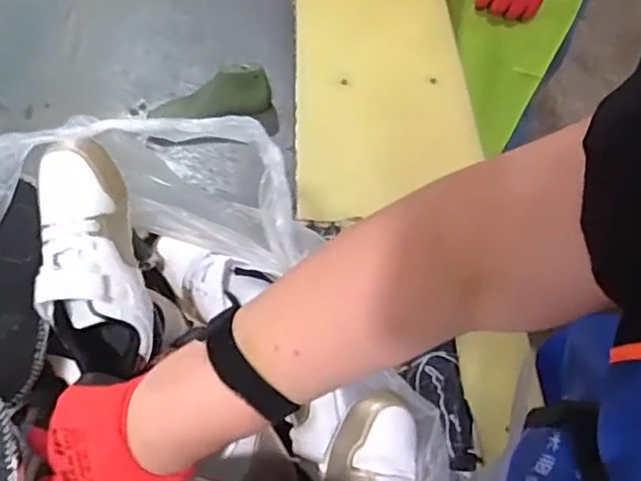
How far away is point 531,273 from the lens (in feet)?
1.07

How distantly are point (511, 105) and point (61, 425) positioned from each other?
1070 mm

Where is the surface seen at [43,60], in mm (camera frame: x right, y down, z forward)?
(-468, -304, 1070)

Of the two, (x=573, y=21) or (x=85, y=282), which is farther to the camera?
(x=573, y=21)

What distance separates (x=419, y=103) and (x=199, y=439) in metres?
0.73

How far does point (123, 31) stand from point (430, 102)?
21.69 inches

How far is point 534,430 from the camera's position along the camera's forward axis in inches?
17.81

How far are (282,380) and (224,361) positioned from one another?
3.8cm

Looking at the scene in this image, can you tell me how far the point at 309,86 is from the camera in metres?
0.98

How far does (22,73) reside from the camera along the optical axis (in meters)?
1.06

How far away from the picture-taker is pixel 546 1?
1.06 m

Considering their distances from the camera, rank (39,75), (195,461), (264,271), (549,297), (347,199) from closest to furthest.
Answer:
1. (549,297)
2. (195,461)
3. (264,271)
4. (347,199)
5. (39,75)

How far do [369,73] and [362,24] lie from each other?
13.0 cm

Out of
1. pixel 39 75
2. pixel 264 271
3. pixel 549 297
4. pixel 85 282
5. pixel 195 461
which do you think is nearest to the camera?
pixel 549 297

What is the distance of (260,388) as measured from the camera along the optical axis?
37.7cm

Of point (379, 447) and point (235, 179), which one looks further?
point (235, 179)

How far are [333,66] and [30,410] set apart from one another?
0.69 metres

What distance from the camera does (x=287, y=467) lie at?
1.736 feet

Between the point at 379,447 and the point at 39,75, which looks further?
the point at 39,75

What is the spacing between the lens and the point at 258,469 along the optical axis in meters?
0.51

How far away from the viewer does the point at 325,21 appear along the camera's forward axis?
1.10m

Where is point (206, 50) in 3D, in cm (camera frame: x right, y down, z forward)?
(-21.0, -34.9, 116.1)

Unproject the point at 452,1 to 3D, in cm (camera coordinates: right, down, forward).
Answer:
(24.0, -43.6, 115.3)
